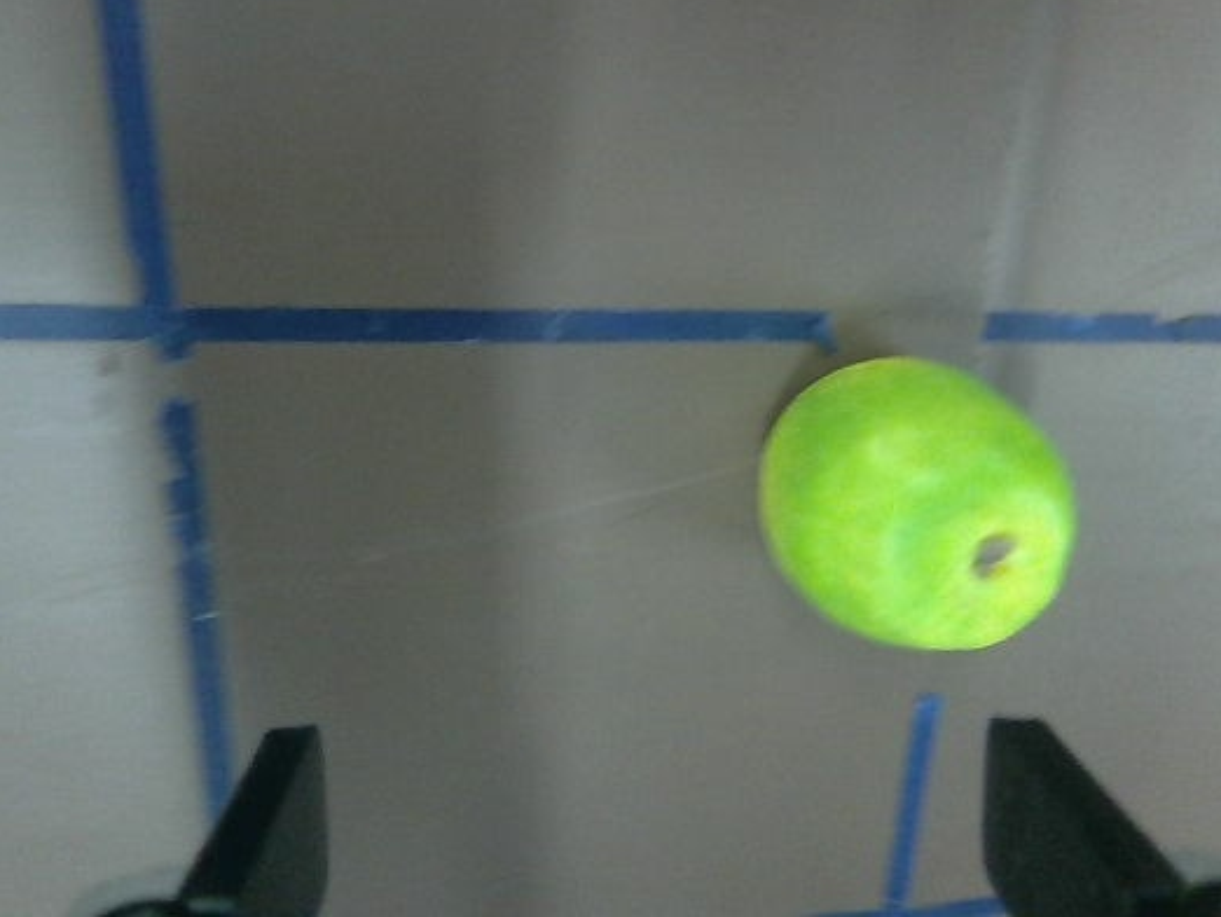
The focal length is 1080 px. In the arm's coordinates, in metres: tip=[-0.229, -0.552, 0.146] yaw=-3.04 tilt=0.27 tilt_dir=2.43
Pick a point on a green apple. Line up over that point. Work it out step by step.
Green apple: pixel (918, 506)
Spot straight below the gripper: (502, 397)
Offset right in the image ≈ 0.096 m
Offset up in the image ≈ -0.017 m
Image right, in the arm's axes = (cos(yaw), sin(yaw)) = (cos(-3.04), sin(-3.04)) = (-0.995, -0.101)
Image up, in the arm's axes = (-sin(yaw), cos(yaw)) = (0.101, -0.995)
Move = offset right × image right + offset up × image up = 0.096 × (-0.995, -0.101) + (-0.017) × (0.101, -0.995) = (-0.097, 0.007) m
Target = tip + move = (-0.229, -0.552) + (-0.097, 0.007) = (-0.326, -0.545) m
Distance to move = √((-0.097)² + 0.007²) = 0.097 m
Lined up already (within 0.02 m)? 0.097 ≥ 0.02, so no
